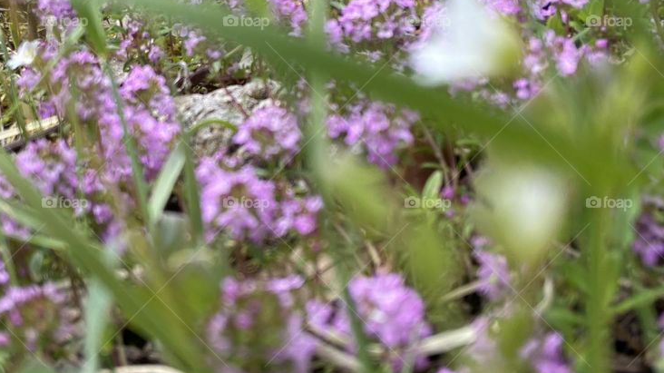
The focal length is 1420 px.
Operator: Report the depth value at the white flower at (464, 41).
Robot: 17.8 centimeters.
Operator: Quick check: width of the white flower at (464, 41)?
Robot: 1.1 centimeters.
